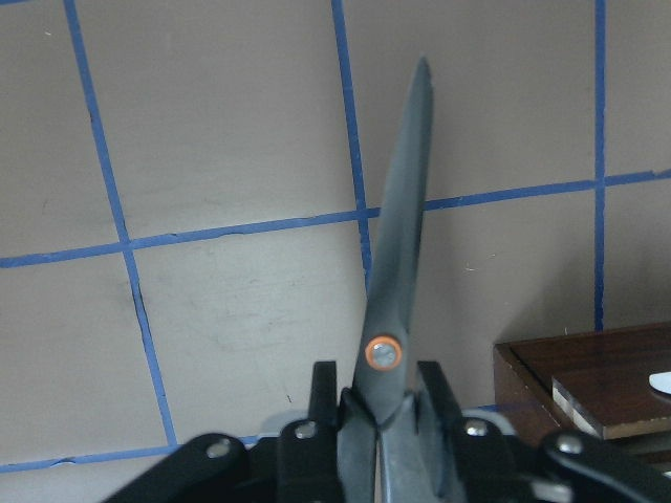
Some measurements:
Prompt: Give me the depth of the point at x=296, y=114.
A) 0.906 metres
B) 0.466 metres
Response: B

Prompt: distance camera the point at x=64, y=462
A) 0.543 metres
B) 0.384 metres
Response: A

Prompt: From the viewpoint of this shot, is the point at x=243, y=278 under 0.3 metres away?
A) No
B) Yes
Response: A

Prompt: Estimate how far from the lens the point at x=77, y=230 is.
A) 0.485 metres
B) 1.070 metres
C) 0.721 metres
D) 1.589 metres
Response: A

